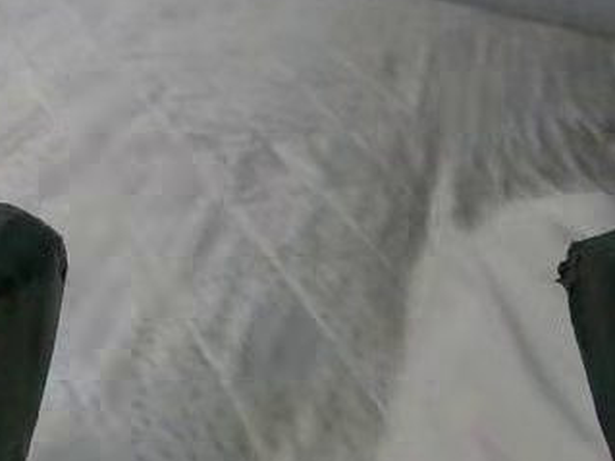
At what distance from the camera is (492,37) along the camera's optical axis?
107.8 cm

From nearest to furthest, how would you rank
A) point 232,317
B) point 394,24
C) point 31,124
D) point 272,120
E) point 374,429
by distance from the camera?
point 374,429, point 232,317, point 31,124, point 272,120, point 394,24

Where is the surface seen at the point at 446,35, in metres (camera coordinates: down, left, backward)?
(-0.255, -0.180, -1.062)

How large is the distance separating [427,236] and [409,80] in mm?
295

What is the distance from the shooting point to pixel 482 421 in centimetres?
36.6

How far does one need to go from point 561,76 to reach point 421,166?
0.325 metres

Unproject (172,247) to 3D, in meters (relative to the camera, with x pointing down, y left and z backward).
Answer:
(0.014, 0.108, -0.625)

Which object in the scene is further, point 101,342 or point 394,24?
point 394,24

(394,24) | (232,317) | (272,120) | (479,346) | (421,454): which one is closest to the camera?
(421,454)

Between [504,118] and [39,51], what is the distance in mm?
515

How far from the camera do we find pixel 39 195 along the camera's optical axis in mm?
644

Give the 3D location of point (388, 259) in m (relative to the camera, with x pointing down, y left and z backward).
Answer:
(0.025, -0.065, -0.669)

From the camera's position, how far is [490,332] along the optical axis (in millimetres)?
428

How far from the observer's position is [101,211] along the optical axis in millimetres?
643

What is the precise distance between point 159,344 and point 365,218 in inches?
9.54

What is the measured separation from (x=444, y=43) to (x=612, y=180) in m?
0.310

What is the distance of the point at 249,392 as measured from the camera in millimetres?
526

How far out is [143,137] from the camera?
744 millimetres

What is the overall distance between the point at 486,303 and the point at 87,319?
0.883 feet

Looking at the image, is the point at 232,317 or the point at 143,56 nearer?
the point at 232,317

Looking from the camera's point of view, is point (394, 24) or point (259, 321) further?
point (394, 24)

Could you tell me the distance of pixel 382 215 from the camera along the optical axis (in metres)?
0.716

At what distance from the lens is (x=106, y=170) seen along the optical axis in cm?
69.0
